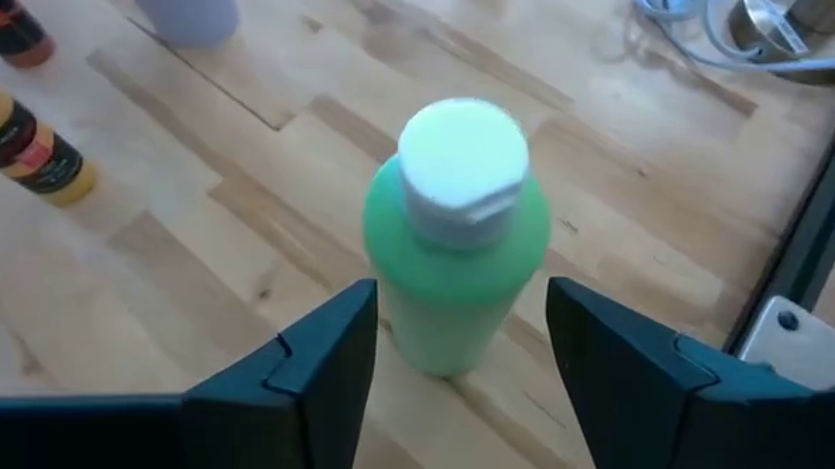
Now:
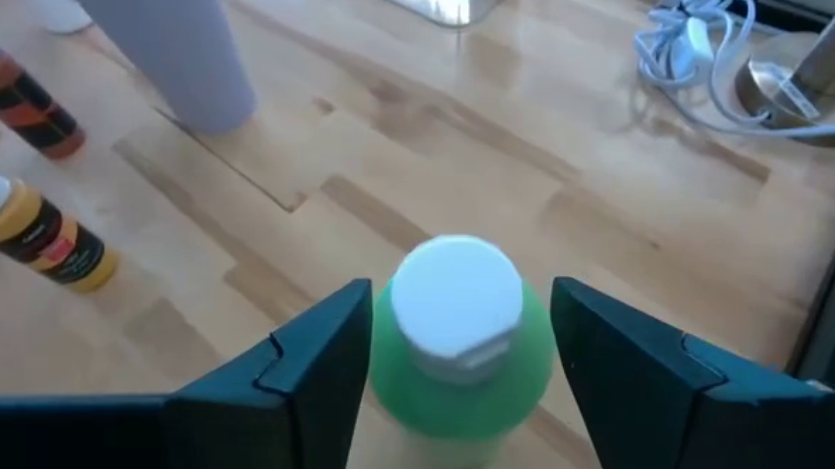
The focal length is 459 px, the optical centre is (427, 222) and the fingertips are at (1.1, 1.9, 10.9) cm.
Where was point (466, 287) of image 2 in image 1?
[472, 147]
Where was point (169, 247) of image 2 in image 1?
[151, 161]
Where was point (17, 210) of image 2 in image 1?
out of view
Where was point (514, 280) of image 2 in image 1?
[517, 144]
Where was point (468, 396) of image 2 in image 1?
[467, 263]
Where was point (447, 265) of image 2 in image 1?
[453, 128]
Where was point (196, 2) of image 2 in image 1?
out of view
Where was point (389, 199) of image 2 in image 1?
[379, 120]
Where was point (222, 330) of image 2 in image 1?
[208, 244]
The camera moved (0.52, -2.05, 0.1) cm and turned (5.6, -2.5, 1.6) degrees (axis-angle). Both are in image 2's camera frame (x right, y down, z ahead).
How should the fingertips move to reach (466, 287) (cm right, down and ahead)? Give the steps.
Same point in image 1: (472, 147)
Lens distortion: small
Without the rotation = (472, 147) rotated by (-5.6, 2.5, -1.6) degrees = (490, 191)
Parallax in y = 191 − 287 = -96 px
Pixels from centre = 191 − 222 = -31 px
Depth = (focal length × move down − pixels from centre × move ahead) / parallax = (459 × (-2.05) − (-31) × 0.1) / (-96) = (-940.95 − (-3.1)) / (-96) = -937.85 / (-96) = 9.8 cm
Right of the camera = (x − centre x) × depth / focal length = (466 − 427) × 9.8 / 459 = 0.8 cm
Down from the camera = (y − centre y) × depth / focal length = (287 − 222) × 9.8 / 459 = 1.4 cm
From the fingertips = (right, down, depth) − fingertips = (0.8, 1.4, 9.8) − (1.1, 1.9, 10.9) = (-0.3, -0.5, -1.1) cm
If I closed now, would that point be between the fingertips? yes
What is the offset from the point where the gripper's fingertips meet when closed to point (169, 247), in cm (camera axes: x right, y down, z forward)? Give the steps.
Same point in image 1: (151, 161)
Lens distortion: small
Without the rotation = (151, 161) rotated by (-5.6, 2.5, -1.6) degrees = (179, 214)
Parallax in y = 214 − 247 = -33 px
Pixels from centre = 214 − 222 = -8 px
Depth = (focal length × move down − pixels from centre × move ahead) / parallax = (459 × (-2.05) − (-8) × 0.1) / (-33) = (-940.95 − (-0.8)) / (-33) = -940.15 / (-33) = 28.5 cm
Right of the camera ≈ -16.2 cm
Down from the camera ≈ 1.6 cm
From the fingertips = (right, down, depth) − fingertips = (-16.2, 1.6, 28.5) − (1.1, 1.9, 10.9) = (-17.3, -0.3, 17.6) cm
If I closed now, would that point be between the fingertips? no
